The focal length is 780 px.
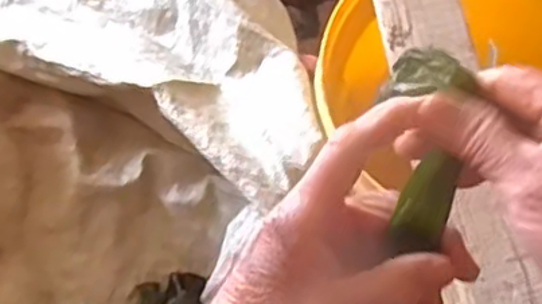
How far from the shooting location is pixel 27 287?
708 millimetres

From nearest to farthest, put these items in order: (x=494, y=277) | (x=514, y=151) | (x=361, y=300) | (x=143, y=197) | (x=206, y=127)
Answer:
(x=514, y=151) → (x=361, y=300) → (x=494, y=277) → (x=206, y=127) → (x=143, y=197)

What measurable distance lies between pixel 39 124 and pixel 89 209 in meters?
0.10

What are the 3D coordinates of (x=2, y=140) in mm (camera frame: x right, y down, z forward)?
(-234, -12, 737)

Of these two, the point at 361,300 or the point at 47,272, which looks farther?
the point at 47,272

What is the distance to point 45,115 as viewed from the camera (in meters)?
0.76

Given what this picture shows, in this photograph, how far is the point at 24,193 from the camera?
74.9 cm

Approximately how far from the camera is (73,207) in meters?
0.74

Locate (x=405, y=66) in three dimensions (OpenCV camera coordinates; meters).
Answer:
(0.062, -0.039, 0.350)

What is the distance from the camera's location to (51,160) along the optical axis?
2.453 feet

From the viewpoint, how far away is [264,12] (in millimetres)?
737

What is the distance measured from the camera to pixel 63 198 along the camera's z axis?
2.426ft

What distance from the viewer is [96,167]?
74.1 cm

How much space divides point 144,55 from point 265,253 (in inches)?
15.21

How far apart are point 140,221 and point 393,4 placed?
0.31 metres

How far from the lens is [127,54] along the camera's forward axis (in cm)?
68.4

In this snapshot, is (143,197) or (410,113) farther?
(143,197)

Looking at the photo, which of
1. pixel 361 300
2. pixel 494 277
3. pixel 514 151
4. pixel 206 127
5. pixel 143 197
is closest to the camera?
pixel 514 151

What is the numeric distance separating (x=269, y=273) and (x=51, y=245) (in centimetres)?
44.9

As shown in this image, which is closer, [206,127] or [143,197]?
[206,127]

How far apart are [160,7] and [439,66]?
45.0 centimetres

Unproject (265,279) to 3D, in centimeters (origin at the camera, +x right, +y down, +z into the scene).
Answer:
(-0.1, 5.3, 33.7)
